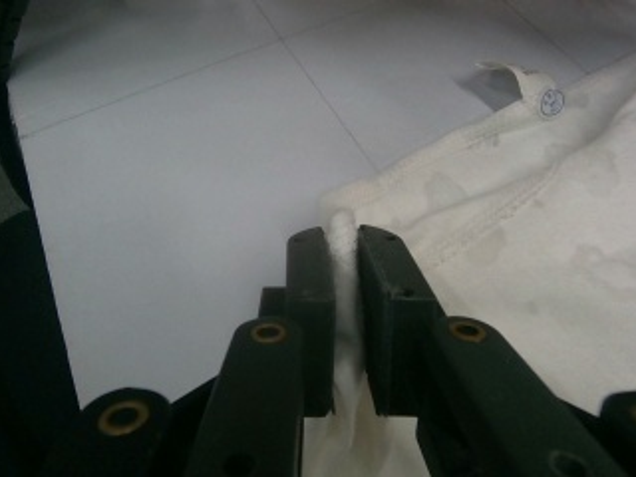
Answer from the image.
What is the depth value of point x=34, y=122? 15.8cm
What is the depth value of point x=207, y=24? 17.9cm
What is the depth value of point x=386, y=263? 8.8cm
What is the depth value of point x=122, y=295? 12.7cm
What is the depth value of point x=519, y=303? 11.9cm
